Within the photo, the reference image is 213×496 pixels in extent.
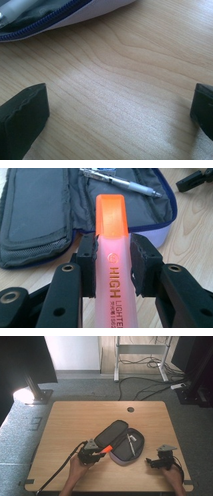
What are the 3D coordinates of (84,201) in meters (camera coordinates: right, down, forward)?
(-0.034, -0.071, 0.228)

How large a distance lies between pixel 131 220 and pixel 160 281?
0.494 feet

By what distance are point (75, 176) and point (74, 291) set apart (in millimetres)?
236

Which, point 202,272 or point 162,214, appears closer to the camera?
point 202,272

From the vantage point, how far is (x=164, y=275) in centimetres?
7.2

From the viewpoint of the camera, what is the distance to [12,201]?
204 mm

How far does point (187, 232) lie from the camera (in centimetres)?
22.9

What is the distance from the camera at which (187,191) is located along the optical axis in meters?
0.281

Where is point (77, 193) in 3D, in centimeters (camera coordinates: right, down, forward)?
(-4.5, -8.4, 22.7)

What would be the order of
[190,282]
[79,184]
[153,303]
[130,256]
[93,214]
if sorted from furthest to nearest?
[79,184] → [93,214] → [153,303] → [130,256] → [190,282]

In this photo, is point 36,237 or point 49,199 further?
point 49,199

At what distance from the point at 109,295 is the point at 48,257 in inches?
4.04

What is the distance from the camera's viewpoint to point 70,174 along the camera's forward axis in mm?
233

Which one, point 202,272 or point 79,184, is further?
point 79,184

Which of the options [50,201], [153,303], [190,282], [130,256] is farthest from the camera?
[50,201]

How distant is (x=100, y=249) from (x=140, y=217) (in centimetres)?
14.0

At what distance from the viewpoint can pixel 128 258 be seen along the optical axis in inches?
3.95

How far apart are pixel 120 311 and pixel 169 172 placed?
12.57 inches

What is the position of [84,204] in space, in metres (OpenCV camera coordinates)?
(-0.034, -0.067, 0.226)

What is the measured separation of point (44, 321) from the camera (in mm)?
46

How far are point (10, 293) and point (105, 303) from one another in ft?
0.164

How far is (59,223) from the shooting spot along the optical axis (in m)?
0.177

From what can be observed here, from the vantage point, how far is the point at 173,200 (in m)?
0.214
